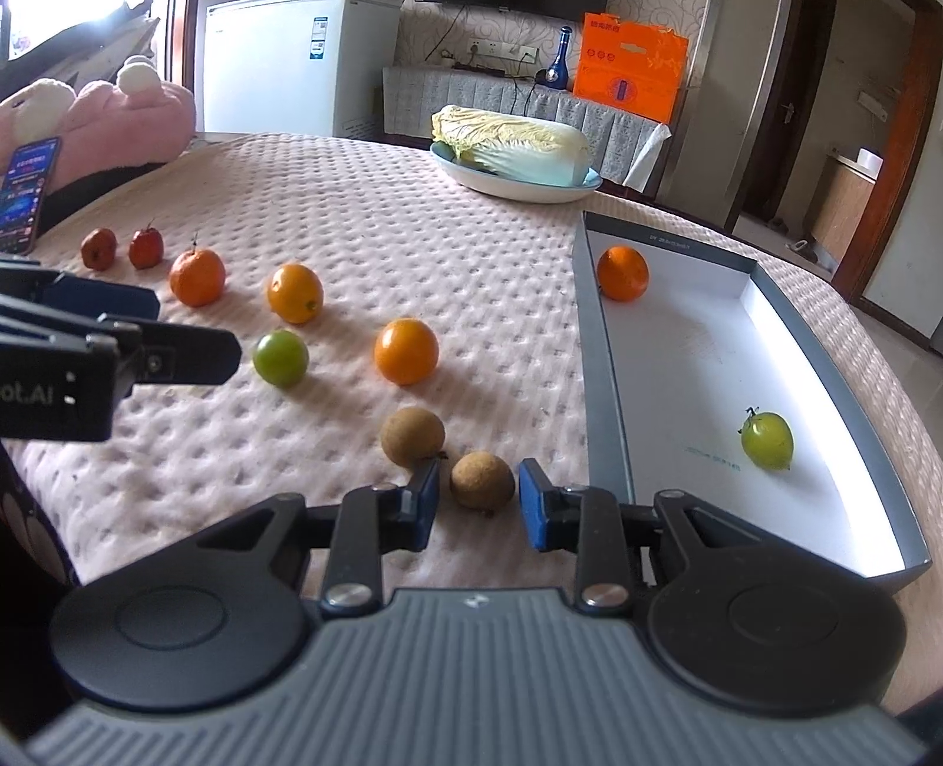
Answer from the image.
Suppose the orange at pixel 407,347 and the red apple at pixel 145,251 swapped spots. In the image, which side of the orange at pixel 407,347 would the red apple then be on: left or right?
Right
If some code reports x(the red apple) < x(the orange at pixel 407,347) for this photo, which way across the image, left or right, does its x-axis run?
Right
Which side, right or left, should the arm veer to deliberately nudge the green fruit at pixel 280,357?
Left
